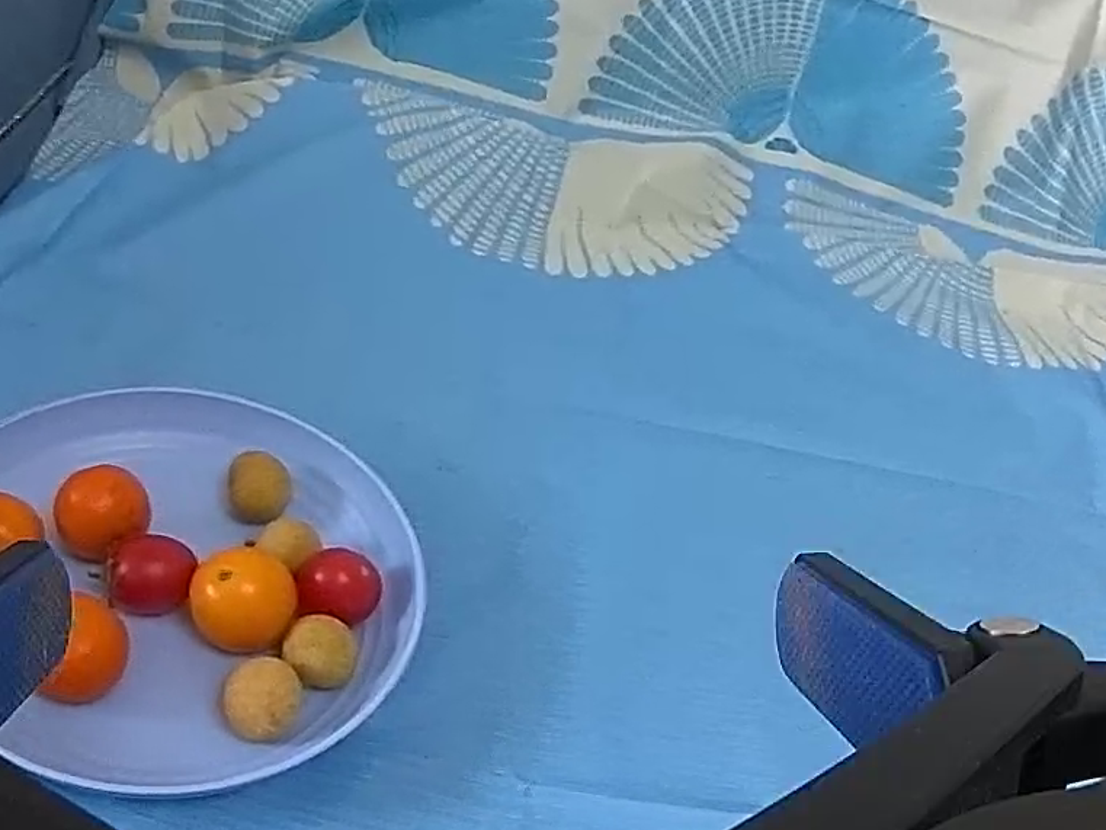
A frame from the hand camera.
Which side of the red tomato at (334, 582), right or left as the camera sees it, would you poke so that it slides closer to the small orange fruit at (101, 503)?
Right
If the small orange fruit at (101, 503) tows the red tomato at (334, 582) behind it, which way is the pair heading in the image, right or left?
Left
